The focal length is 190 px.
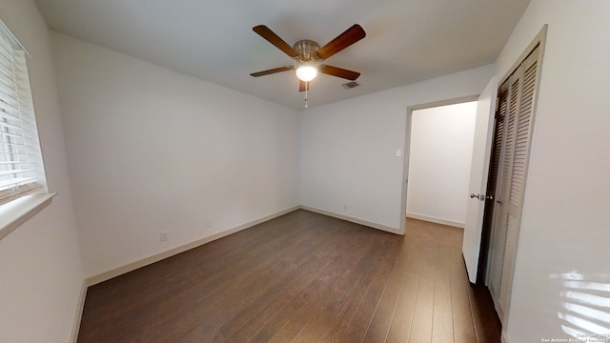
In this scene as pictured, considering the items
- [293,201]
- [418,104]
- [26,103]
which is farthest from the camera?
[293,201]

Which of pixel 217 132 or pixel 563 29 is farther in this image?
pixel 217 132

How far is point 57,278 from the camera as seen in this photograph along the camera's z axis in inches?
47.0

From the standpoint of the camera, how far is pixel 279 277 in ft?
6.51

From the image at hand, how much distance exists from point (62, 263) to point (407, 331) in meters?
2.51

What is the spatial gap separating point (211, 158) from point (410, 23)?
2706 mm

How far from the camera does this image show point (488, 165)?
170cm

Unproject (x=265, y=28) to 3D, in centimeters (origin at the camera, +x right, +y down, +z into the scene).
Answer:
(-26, -94, 123)

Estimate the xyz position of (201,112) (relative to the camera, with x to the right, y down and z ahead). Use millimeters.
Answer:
(-1420, -805, 2574)

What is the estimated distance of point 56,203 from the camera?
135cm

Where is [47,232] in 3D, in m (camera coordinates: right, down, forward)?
(-1.56, 0.37, 1.13)

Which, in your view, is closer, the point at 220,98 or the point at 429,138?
the point at 220,98

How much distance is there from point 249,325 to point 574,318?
176cm

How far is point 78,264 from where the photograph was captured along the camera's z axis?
1.68 m

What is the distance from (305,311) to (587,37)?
2.21 meters

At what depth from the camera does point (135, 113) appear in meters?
2.04

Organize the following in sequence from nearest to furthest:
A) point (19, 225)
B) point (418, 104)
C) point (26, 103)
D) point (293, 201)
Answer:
1. point (19, 225)
2. point (26, 103)
3. point (418, 104)
4. point (293, 201)

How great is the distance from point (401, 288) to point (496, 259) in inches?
32.9

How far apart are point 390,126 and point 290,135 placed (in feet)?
6.45

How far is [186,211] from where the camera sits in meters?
2.50

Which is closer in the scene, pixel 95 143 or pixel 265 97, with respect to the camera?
pixel 95 143

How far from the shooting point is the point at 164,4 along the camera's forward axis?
1313mm

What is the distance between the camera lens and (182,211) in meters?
2.46
